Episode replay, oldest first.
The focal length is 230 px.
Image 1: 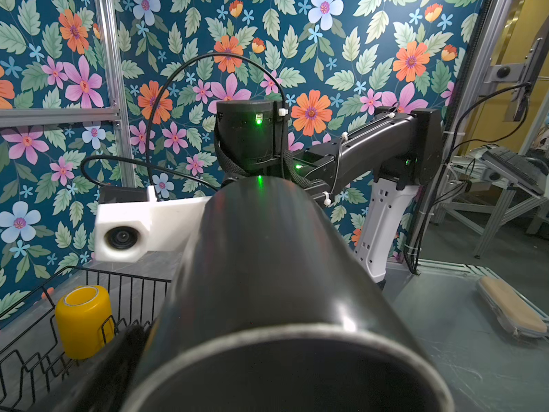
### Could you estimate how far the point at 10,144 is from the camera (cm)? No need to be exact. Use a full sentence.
The distance between the lens and the point at 10,144 is 45 centimeters.

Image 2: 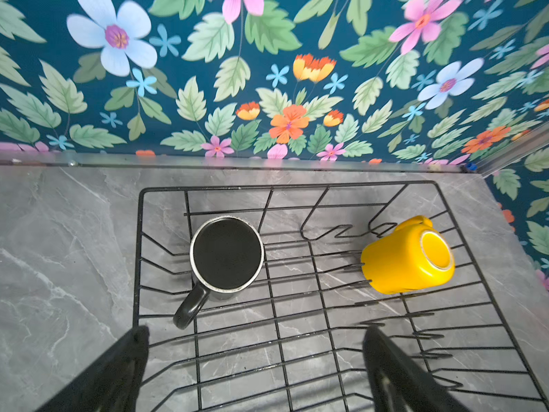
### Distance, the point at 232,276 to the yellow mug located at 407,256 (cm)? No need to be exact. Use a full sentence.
The straight-line distance between the point at 232,276 and the yellow mug located at 407,256 is 23 centimeters.

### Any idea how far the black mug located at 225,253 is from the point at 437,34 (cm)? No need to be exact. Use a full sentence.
The estimated distance from the point at 437,34 to the black mug located at 225,253 is 39 centimeters.

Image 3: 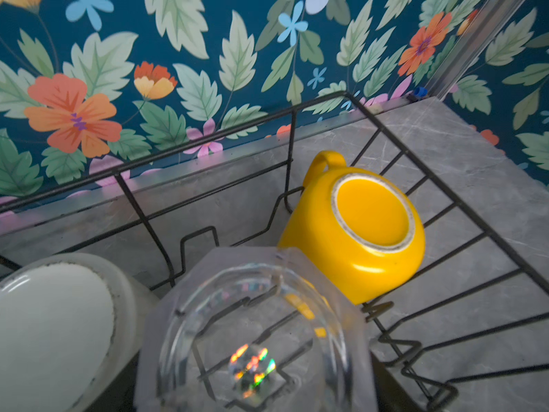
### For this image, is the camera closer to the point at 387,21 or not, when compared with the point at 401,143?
No.

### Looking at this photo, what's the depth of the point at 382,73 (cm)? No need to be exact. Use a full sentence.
The distance between the lens and the point at 382,73 is 39 centimeters.

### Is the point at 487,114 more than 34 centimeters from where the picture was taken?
Yes.

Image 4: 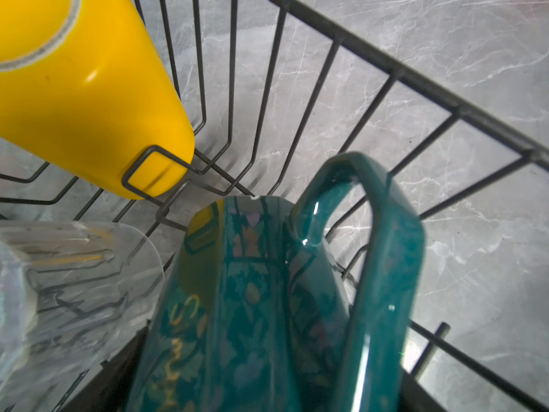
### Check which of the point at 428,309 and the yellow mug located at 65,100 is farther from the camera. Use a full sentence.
Of the point at 428,309 and the yellow mug located at 65,100, the more distant from the viewpoint is the point at 428,309.

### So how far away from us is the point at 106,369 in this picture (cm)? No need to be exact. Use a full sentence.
The distance between the camera and the point at 106,369 comes out to 6 centimeters.

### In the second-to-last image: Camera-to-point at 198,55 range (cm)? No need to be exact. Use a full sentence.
The distance from the camera to the point at 198,55 is 23 centimeters.

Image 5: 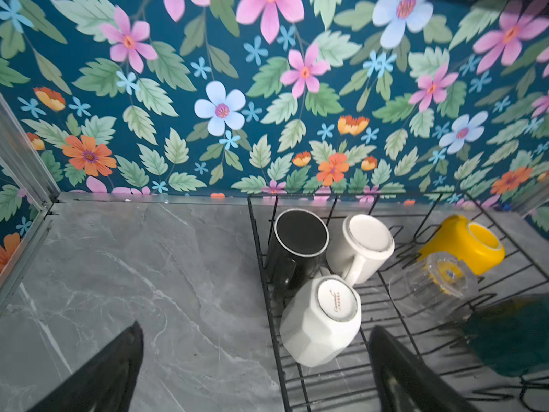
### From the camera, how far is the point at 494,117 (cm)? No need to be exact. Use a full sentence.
The estimated depth of the point at 494,117 from the camera is 50 centimeters.

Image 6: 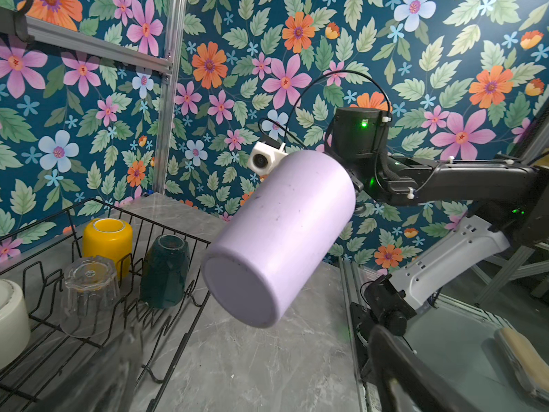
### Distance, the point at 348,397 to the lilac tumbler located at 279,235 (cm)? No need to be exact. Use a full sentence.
From the point at 348,397 to the lilac tumbler located at 279,235 it is 44 centimeters.

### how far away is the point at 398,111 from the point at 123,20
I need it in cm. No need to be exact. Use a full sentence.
As the crow flies, the point at 123,20 to the point at 398,111 is 73 centimeters.

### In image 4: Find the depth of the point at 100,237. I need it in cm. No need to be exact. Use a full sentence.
The camera sees the point at 100,237 at a depth of 12 centimeters.

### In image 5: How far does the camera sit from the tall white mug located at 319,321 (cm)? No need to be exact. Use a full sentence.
The photo places the tall white mug located at 319,321 at a depth of 24 centimeters.

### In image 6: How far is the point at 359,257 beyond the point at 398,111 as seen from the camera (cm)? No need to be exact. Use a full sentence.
The depth of the point at 359,257 exceeds that of the point at 398,111 by 17 centimeters.

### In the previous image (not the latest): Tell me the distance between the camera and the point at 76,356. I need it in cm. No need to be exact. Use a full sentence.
Seen from the camera, the point at 76,356 lies at a depth of 28 centimeters.

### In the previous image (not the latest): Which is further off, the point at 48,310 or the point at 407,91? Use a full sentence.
Seen from the camera, of the point at 48,310 and the point at 407,91 the further one is the point at 407,91.

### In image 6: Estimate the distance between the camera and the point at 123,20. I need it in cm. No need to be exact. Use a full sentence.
The depth of the point at 123,20 is 52 centimeters.

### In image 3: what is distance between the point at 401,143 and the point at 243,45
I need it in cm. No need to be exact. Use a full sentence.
The segment joining the point at 401,143 and the point at 243,45 has a length of 18 centimeters.

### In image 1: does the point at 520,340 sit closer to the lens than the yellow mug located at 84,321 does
No.

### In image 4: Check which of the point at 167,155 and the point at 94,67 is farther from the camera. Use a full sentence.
Comparing the point at 94,67 and the point at 167,155, the more distant object is the point at 167,155.

